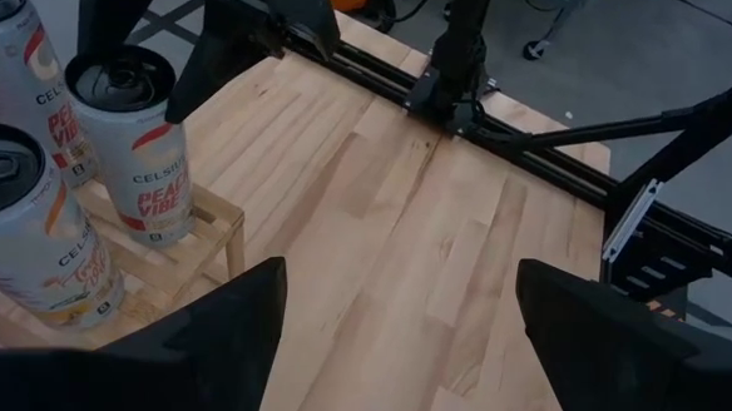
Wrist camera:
how far left-right is the white canned beverage near column 120, row 80 relative to the hand
Use metres. -> Left 0.153 m
wrist view, how much up or down to line the jaws with the white canned beverage near column 120, row 80 (metres)? -> Up 0.047 m
how much do we shift the wrist sideways to center the fingers on the silver can near column 39, row 256
Use metres. -> Left 0.179 m
gripper pushed 0.09 m where it points... still short of the white canned beverage near column 120, row 80? (yes/no) -> Yes
